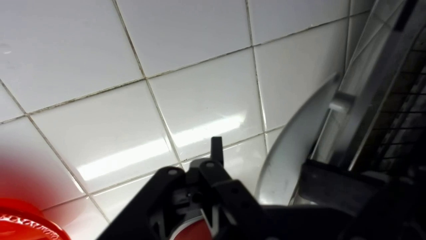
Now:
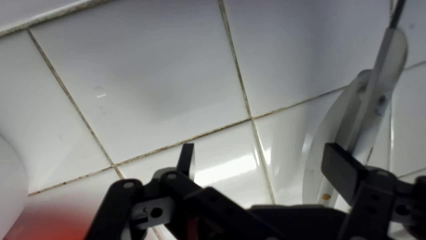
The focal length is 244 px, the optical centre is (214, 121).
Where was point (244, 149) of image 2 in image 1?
[143, 104]
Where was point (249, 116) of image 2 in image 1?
[144, 76]
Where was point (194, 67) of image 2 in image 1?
[90, 33]
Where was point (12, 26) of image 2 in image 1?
out of view
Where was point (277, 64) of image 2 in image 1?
[161, 35]
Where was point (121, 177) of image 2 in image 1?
[36, 126]
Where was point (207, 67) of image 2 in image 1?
[102, 33]
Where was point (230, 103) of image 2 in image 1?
[125, 64]
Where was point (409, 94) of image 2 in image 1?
[271, 65]
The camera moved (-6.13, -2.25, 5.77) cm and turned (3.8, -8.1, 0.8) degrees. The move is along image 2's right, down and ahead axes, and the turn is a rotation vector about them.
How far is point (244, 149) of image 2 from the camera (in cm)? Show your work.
Match in image 1: (143, 104)
Lens distortion: small
With the camera's turn undone = (143, 104) rotated by (-3.8, 8.1, -0.8) degrees = (179, 121)
Parallax in x = 179 - 244 = -65 px
Pixels from centre = 179 - 214 = -35 px
Depth = (focal length × move right - pixels from centre × move ahead) / parallax = (244 × (-6.13) - (-35) × 5.77) / (-65) = (-1495.72 - (-201.95)) / (-65) = -1293.77 / (-65) = 19.9 cm
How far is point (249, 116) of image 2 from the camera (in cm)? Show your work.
Match in image 1: (144, 76)
Lens distortion: small
With the camera's turn undone = (144, 76) rotated by (-3.8, 8.1, -0.8) degrees = (180, 94)
Parallax in x = 180 - 249 = -69 px
Pixels from centre = 180 - 214 = -34 px
Depth = (focal length × move right - pixels from centre × move ahead) / parallax = (244 × (-6.13) - (-34) × 5.77) / (-69) = (-1495.72 - (-196.18)) / (-69) = -1299.54 / (-69) = 18.8 cm
